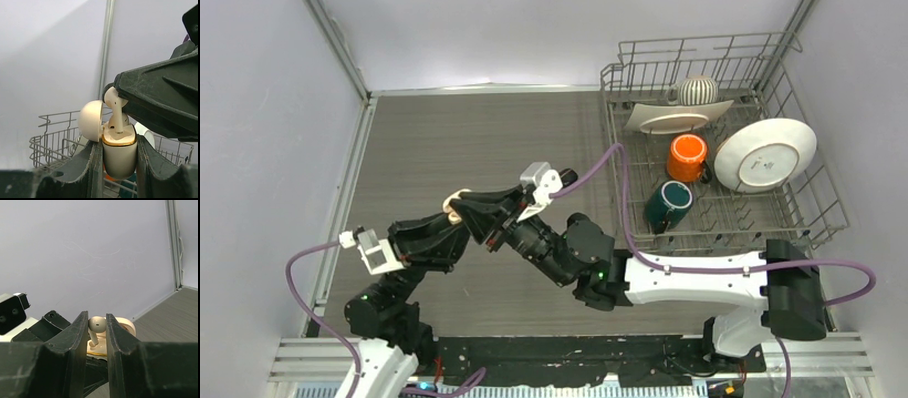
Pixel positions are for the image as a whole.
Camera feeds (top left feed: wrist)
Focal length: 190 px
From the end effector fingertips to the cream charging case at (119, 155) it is 0.038 meters.
